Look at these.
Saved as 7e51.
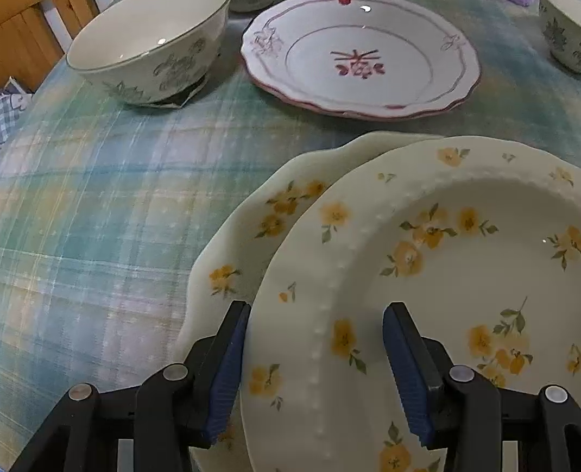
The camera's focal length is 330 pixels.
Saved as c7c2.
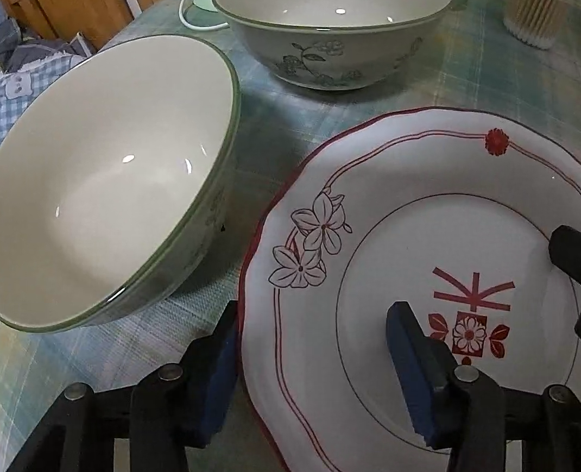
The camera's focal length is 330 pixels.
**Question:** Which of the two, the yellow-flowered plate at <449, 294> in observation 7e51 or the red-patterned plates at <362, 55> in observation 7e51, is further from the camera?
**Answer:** My answer is the red-patterned plates.

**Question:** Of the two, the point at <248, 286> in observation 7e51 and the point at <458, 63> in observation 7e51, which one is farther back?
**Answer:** The point at <458, 63> in observation 7e51 is the farther one.

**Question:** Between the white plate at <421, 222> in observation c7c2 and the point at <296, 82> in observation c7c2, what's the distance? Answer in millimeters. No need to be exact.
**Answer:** Estimated: 93 mm.

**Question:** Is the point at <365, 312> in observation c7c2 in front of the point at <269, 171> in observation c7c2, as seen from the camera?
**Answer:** Yes.

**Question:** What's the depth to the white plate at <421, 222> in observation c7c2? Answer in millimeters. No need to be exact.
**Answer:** Depth: 135 mm.

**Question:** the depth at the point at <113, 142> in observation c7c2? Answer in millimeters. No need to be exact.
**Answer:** 137 mm.

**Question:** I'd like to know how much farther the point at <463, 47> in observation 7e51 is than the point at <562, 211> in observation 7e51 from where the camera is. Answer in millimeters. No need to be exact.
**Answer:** Close to 77 mm.

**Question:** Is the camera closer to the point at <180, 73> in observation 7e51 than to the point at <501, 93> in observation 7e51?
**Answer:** Yes.

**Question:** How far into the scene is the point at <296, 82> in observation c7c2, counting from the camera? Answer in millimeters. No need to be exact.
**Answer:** Maybe 157 mm.

